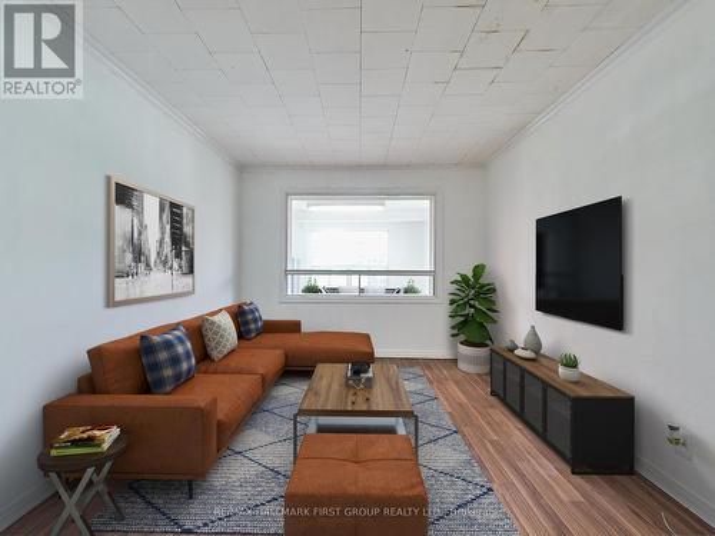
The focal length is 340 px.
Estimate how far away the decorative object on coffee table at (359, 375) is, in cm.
278.9
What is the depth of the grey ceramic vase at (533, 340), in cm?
322.3
